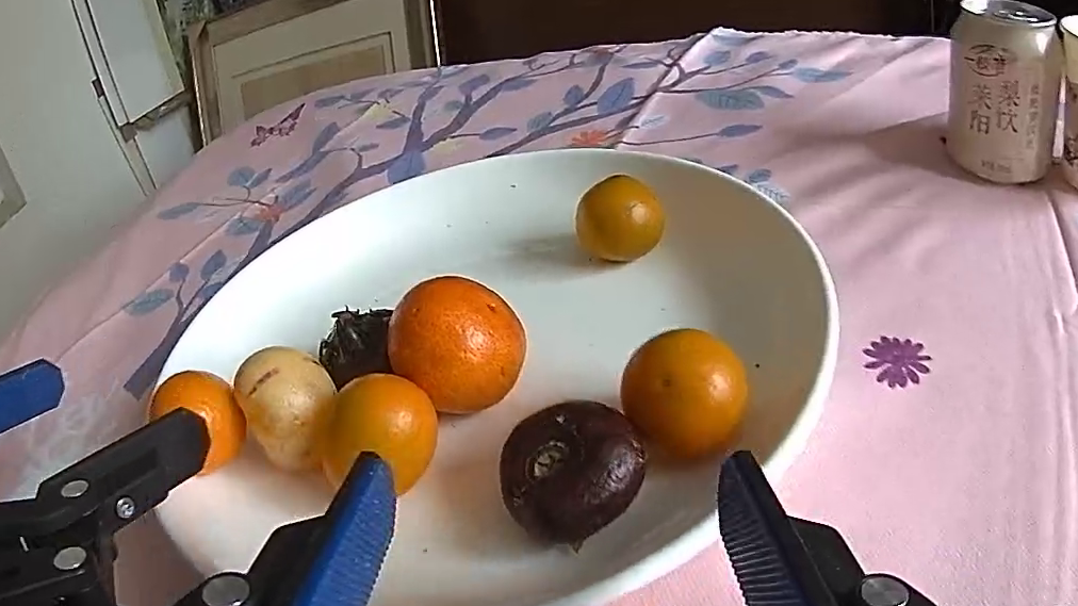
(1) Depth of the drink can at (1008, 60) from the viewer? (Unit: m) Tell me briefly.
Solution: The drink can at (1008, 60) lies at roughly 0.247 metres from the camera.
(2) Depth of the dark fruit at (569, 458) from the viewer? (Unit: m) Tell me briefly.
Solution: The dark fruit at (569, 458) lies at roughly 0.171 metres from the camera.
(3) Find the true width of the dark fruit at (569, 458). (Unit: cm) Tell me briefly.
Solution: The breadth of the dark fruit at (569, 458) is about 4.0 centimetres.
